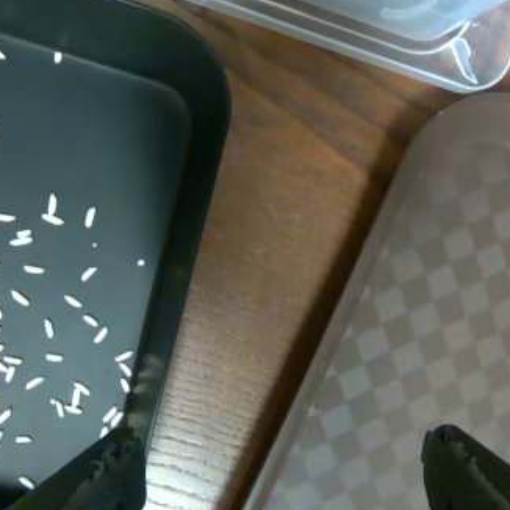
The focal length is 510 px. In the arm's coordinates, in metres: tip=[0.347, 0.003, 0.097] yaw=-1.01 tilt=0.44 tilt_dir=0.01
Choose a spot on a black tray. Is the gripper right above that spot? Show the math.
Black tray: at (111, 118)
Spot straight below the gripper: (213, 334)
Gap right in the picture ≈ -0.036 m
Gap up in the picture ≈ 0.080 m
Picture right, in the arm's axes = (cos(yaw), sin(yaw)) = (cos(-1.01), sin(-1.01)) = (0.532, -0.847)
Picture up, in the arm's axes = (-sin(yaw), cos(yaw)) = (0.847, 0.532)
Move = gap right × picture right + gap up × picture up = -0.036 × (0.532, -0.847) + 0.080 × (0.847, 0.532) = (0.049, 0.073) m
Goal = tip + move = (0.347, 0.003) + (0.049, 0.073) = (0.396, 0.076) m
Distance to move = √(0.049² + 0.073²) = 0.088 m
Lined up (within 0.02 m)? 0.088 ≥ 0.02, so no
